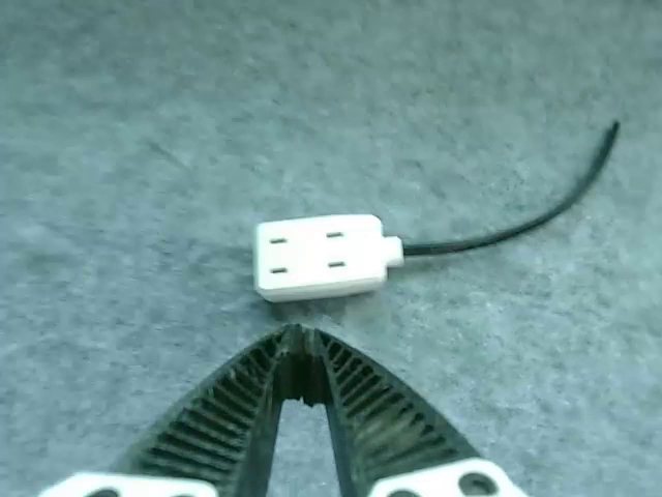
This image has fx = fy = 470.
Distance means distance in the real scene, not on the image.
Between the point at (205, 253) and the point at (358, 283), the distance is 75 millimeters.
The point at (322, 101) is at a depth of 235 millimeters.
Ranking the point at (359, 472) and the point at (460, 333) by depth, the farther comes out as the point at (460, 333).
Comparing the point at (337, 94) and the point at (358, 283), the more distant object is the point at (337, 94).
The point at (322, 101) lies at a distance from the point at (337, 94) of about 9 millimeters.
